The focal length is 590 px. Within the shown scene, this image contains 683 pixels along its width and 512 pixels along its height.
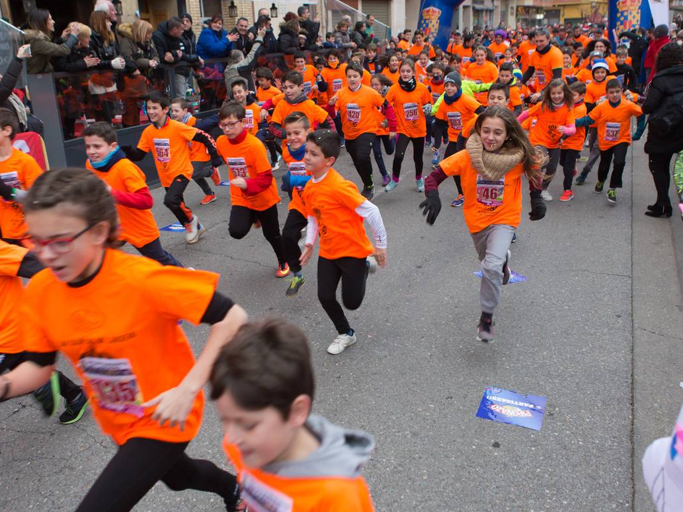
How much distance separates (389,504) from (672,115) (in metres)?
6.13

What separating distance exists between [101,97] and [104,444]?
23.3 ft

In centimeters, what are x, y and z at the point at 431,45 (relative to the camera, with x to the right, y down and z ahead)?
(261, -612, 1730)

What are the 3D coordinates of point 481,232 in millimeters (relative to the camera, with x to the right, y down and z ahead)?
(1079, -180, 4629)

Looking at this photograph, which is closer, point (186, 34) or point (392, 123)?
point (392, 123)

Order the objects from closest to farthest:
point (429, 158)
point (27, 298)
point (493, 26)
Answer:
point (27, 298) < point (429, 158) < point (493, 26)

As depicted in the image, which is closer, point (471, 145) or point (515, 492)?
point (515, 492)

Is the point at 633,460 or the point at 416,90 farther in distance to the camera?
the point at 416,90

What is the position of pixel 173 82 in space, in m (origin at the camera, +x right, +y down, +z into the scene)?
(-3.01, -3.12, 10.49)

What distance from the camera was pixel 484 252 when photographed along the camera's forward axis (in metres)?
4.68

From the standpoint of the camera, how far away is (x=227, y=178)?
1010cm

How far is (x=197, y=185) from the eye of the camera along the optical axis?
9.67m

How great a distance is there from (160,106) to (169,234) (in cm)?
164

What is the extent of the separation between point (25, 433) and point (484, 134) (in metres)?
3.65

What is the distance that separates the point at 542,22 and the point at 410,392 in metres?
62.9

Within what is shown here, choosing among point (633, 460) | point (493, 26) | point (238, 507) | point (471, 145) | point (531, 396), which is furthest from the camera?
point (493, 26)

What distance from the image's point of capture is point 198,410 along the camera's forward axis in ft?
7.32

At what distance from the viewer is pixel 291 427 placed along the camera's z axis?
4.84 ft

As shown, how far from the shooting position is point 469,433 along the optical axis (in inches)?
136

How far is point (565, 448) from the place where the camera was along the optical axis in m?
3.30

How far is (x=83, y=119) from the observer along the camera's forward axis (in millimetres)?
8784

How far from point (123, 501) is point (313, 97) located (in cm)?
1037

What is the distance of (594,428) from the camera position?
347 cm
